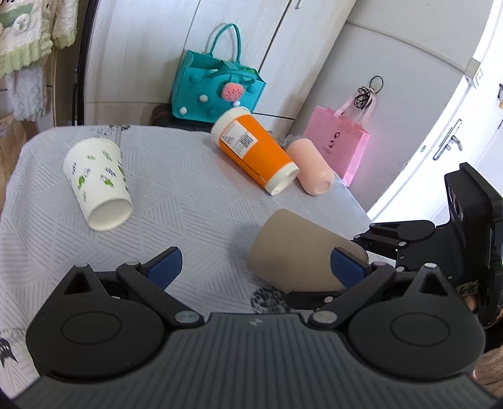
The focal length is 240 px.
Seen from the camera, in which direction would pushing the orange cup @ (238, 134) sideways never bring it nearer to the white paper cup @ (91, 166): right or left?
Right.

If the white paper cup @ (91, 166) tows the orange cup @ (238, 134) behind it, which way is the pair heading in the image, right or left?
Left.

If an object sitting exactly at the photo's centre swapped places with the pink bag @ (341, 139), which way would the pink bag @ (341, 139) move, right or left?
Left.

